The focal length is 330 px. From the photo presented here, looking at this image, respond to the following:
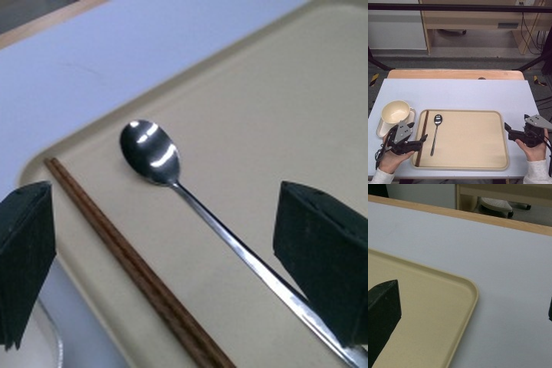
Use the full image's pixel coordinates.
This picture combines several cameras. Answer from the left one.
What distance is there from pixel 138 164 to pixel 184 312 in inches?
3.83

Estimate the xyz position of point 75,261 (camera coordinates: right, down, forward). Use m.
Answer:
(-0.061, 0.044, 0.181)

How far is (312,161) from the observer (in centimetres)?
22.9

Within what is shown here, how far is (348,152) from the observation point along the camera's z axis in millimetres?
234

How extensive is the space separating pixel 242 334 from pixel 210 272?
0.034 metres

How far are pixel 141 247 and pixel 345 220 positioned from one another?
125 millimetres

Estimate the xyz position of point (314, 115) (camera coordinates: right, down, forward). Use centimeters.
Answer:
(9.3, -4.9, 25.8)

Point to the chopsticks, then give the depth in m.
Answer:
[135, 266], 0.175 m

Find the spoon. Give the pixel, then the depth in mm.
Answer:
(152, 154), 216 mm

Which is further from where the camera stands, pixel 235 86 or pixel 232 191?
pixel 235 86

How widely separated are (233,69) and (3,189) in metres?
0.215

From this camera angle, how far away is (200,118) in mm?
260

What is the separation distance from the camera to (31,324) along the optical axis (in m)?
0.160

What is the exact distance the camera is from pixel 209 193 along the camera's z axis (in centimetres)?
21.3

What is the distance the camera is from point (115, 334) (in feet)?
0.492

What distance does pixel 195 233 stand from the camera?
0.194 meters

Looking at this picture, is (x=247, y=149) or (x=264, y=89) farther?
(x=264, y=89)

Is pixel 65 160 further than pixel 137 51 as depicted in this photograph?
No

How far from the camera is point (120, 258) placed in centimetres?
17.9
